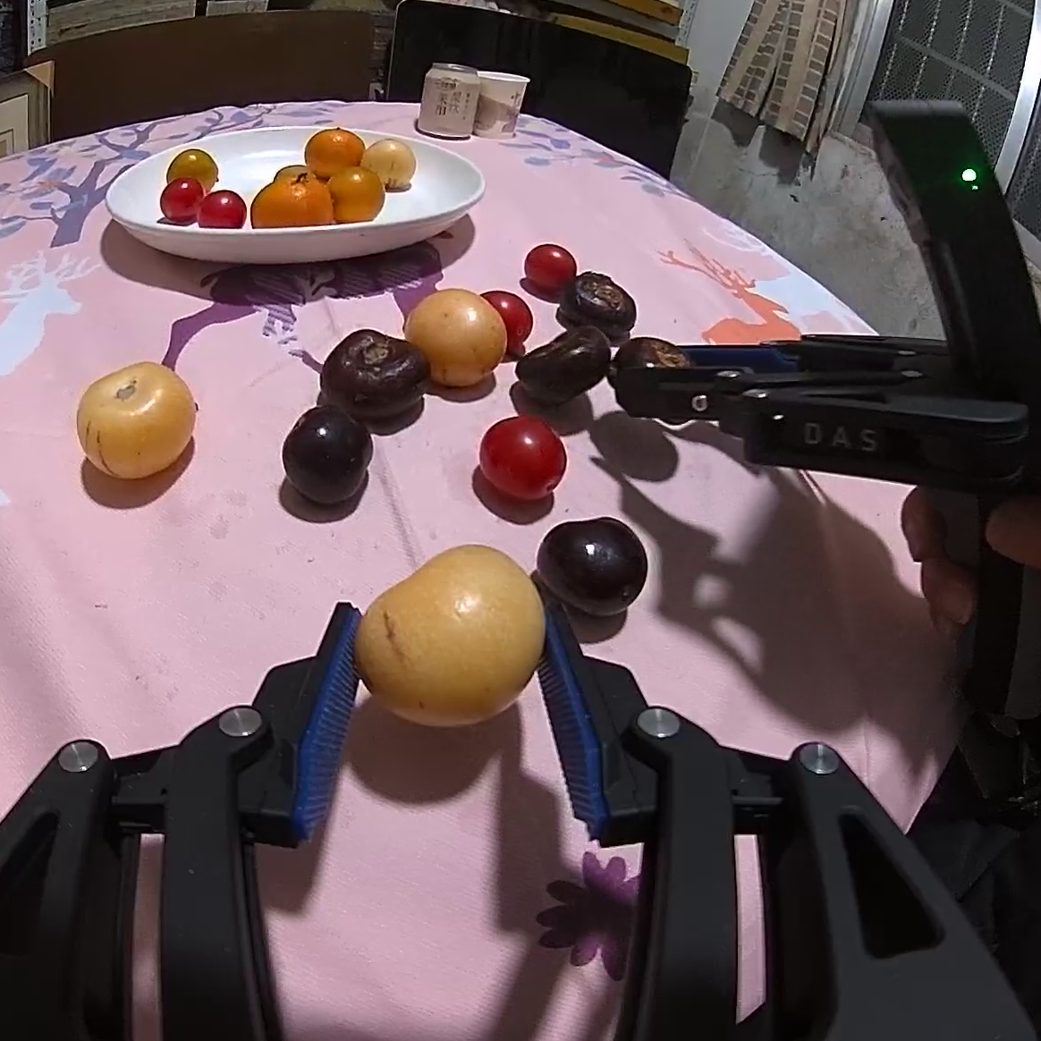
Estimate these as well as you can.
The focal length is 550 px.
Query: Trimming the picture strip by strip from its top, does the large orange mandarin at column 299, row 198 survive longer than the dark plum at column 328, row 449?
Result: no
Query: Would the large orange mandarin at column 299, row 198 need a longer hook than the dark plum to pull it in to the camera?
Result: yes
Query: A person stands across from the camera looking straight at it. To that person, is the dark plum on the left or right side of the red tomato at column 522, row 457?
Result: right
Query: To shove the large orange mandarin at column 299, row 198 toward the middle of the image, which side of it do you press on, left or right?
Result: left
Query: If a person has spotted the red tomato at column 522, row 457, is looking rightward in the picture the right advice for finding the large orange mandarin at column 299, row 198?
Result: no
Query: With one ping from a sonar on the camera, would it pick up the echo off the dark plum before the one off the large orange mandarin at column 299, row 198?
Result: yes
